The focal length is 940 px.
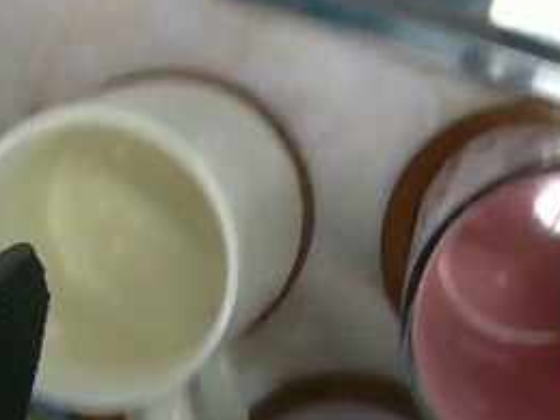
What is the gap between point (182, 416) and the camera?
0.30 meters

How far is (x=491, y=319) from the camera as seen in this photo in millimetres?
342

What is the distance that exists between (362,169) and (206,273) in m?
0.07

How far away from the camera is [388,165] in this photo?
354mm

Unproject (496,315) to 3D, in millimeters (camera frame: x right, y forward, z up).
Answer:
(79, 343, -38)

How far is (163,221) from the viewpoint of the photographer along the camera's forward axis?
13.76 inches

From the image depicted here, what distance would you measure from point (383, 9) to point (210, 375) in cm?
14.6

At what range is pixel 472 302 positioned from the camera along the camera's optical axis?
13.47 inches

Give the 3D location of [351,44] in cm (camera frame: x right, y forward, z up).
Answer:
(2.7, 34.9, 6.2)

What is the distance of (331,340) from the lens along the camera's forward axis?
1.209 ft

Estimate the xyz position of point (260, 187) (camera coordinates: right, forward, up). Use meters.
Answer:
(-0.006, 0.314, 0.008)

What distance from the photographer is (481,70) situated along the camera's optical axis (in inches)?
13.42

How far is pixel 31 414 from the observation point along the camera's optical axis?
351mm

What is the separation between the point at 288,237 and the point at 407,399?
82mm

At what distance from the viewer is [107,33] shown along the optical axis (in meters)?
0.36

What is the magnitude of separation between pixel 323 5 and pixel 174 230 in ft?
0.33
